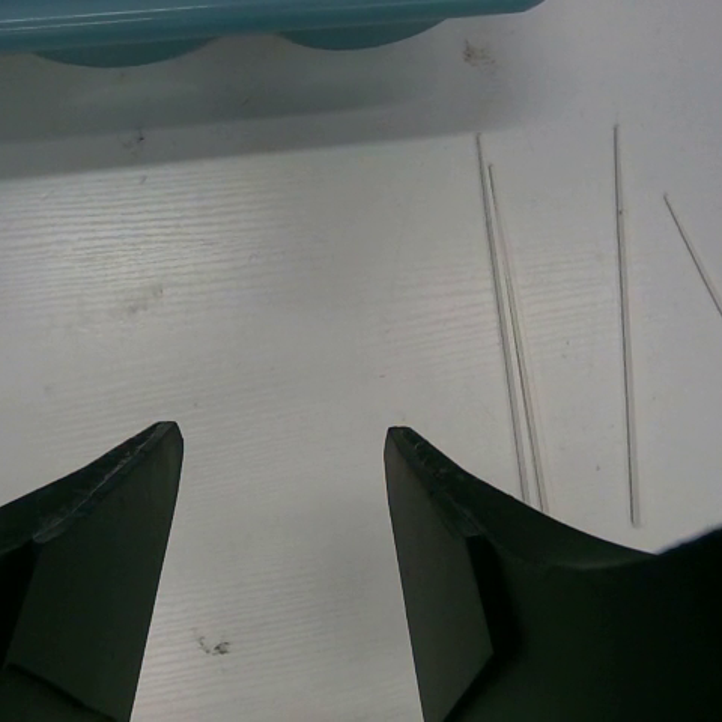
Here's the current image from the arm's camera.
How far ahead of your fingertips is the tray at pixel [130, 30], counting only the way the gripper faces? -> ~6.3in.
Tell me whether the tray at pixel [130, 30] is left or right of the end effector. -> Left.
